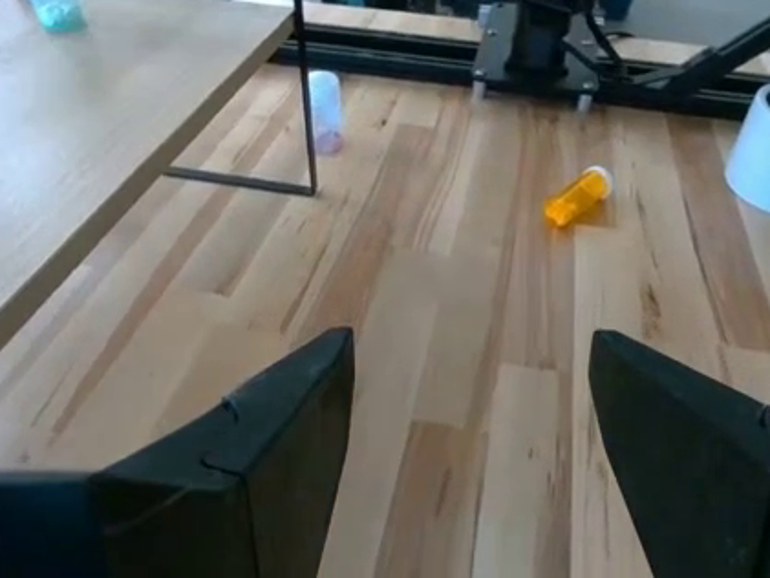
> How far must the jaws travel forward to reach the level of the bottle at (591, 189)?
A. 15.2 centimetres
B. 23.4 centimetres
C. 36.2 centimetres
D. 9.8 centimetres
C.
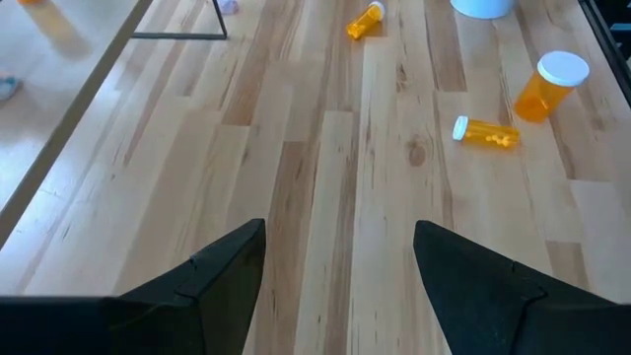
> How far must the jaws travel forward to reach the level of the white cap at (562, 67)?
A. 12.6 centimetres
B. 17.9 centimetres
C. 25.4 centimetres
C.
